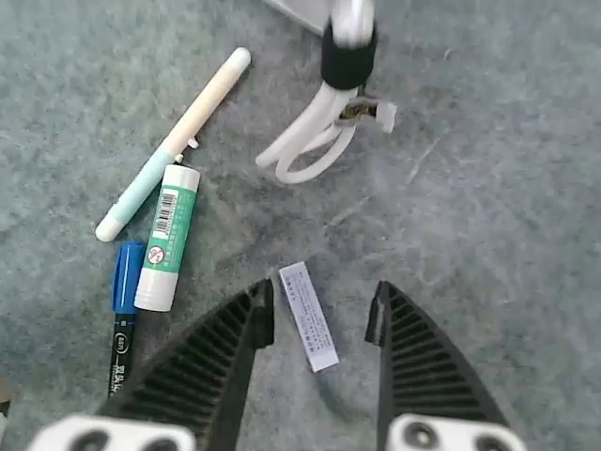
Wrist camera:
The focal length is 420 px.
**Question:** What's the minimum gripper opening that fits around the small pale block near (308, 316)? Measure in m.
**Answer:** That'd be about 0.017 m.

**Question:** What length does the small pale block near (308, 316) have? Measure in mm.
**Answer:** 63 mm end to end.

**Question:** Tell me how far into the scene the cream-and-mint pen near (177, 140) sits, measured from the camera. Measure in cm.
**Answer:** That's 26.4 cm.

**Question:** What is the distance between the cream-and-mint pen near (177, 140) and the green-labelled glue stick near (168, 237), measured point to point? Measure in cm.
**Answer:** Estimated: 6.3 cm.

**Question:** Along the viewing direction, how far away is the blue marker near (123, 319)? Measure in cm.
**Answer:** Depth: 24.0 cm.

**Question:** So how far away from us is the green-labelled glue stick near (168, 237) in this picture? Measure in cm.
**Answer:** It's about 24.3 cm away.

